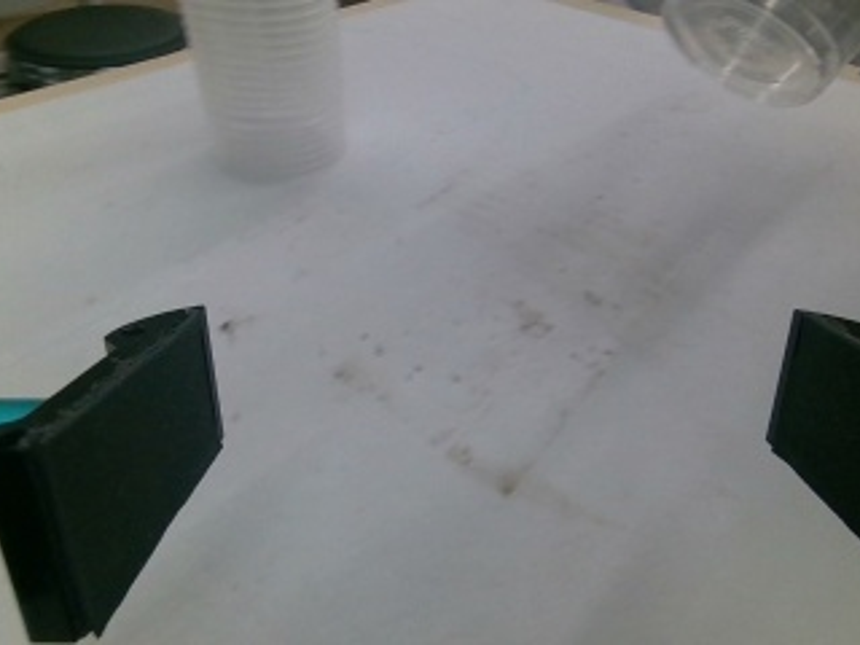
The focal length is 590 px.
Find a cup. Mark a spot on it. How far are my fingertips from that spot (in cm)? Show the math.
Where the fingertips would meet: at (490, 361), depth ≈ 11.4 cm
Cup: at (264, 44), depth ≈ 25.4 cm
Forward = object depth − fingertip depth = 25.4 − 11.4 = 14.0 cm
Right of the fingertips ≈ -8.7 cm
Down from the fingertips ≈ -12.9 cm
Straight-line distance = √(forward² + right² + down²) = √(14.0² + (-8.7)² + (-12.9)²) = 20.9 cm
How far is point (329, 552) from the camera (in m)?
0.16
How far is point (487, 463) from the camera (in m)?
0.18
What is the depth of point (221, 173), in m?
0.30
